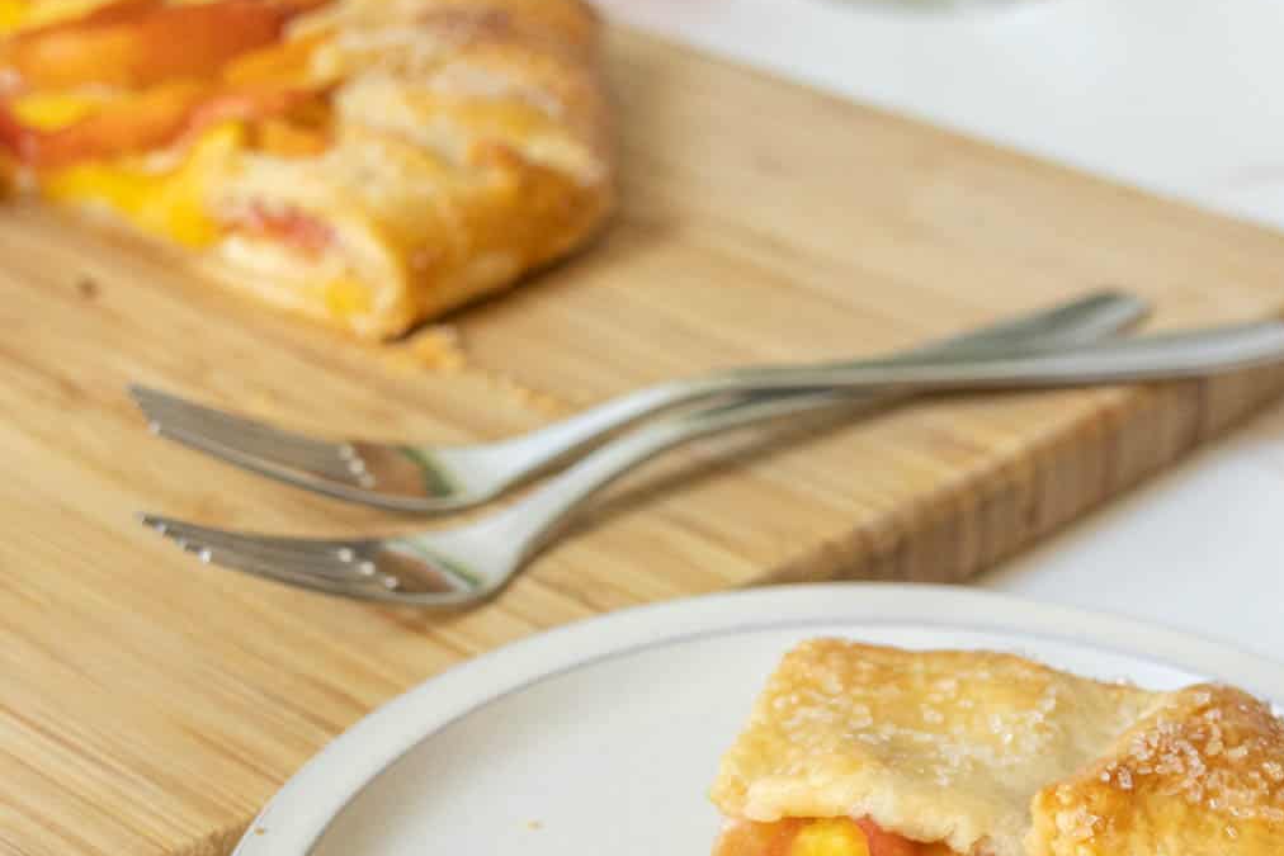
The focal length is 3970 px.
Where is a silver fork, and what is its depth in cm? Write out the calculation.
Position in the image: (562, 497)
Endpoints: (188, 552), (1283, 324)
Size in pixels = √((1283 − 188)² + (552 − 324)²) = 1118 px
Actual size ≈ 19.4 cm
Distance = focal length × actual size / size in pixels = 3970 × 19.4 / 1118 = 68.9 cm
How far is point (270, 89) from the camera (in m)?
0.824
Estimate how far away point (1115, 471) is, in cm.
73.3
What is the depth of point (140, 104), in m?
0.816
